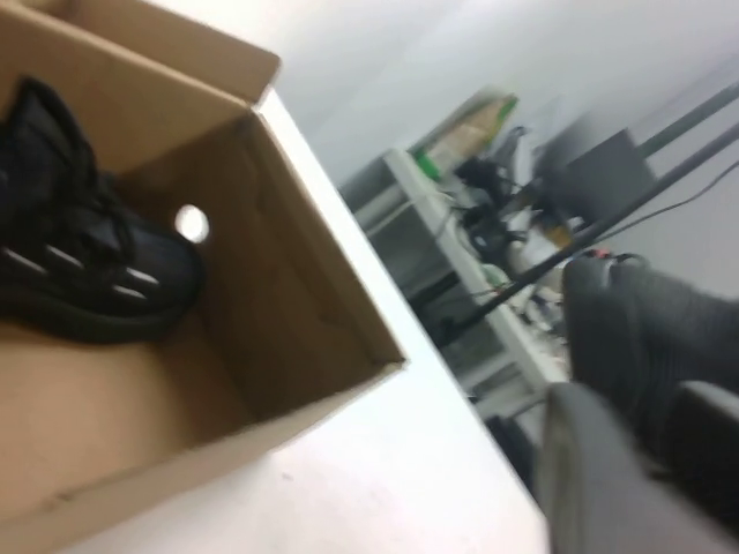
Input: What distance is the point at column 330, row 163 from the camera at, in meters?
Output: Roughly 1.34 meters from the viewpoint.
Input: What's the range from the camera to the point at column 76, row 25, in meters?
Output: Around 0.54 meters.
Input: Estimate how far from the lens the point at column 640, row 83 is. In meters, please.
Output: 1.94 meters, roughly.
